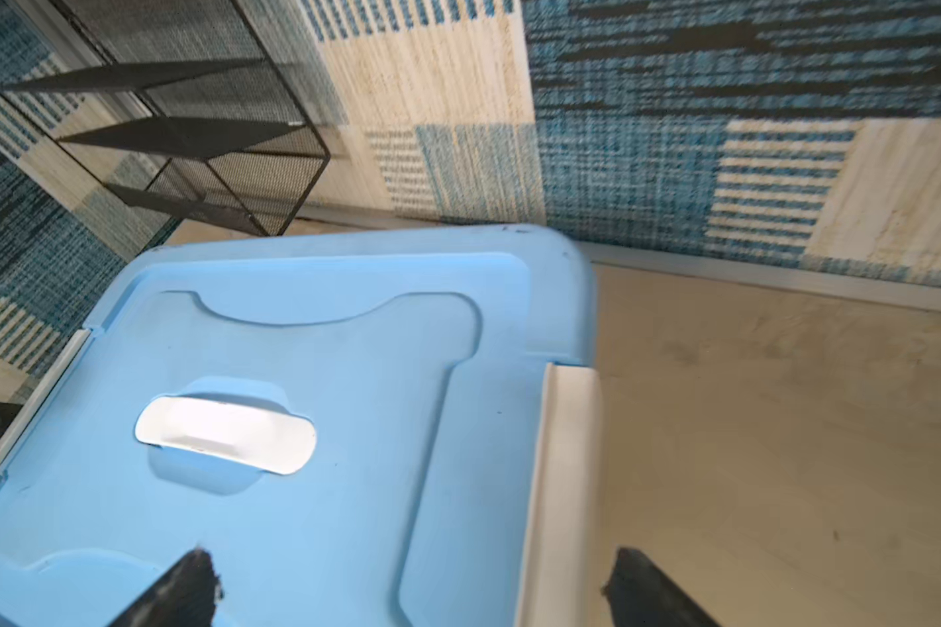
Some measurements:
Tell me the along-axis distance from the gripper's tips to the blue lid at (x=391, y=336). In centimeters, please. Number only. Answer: 12.7
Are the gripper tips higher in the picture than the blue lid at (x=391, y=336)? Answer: no
